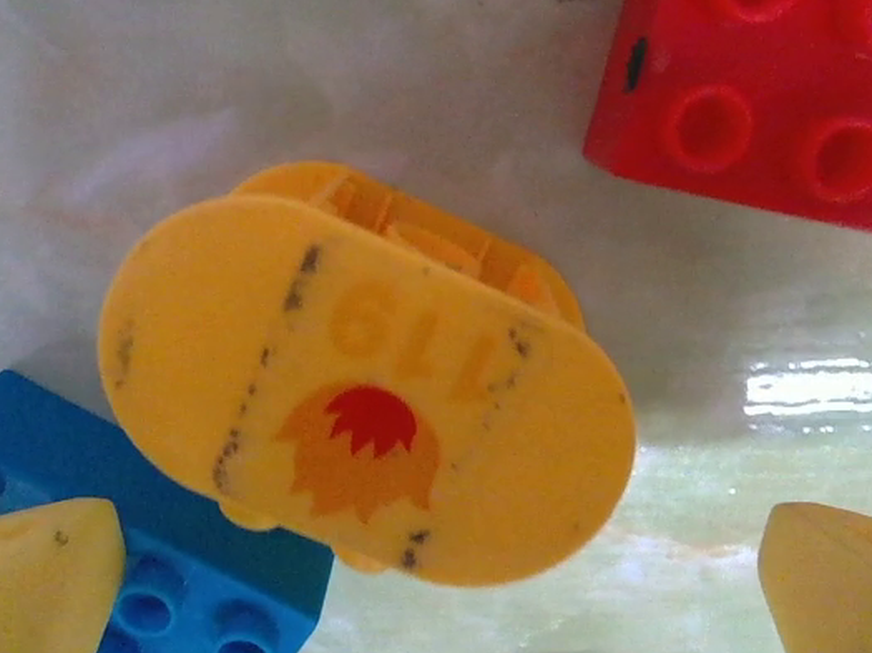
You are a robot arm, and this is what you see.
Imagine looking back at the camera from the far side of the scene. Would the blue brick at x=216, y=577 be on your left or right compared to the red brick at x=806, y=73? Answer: right
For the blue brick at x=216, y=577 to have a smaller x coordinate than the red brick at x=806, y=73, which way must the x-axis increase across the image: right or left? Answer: right
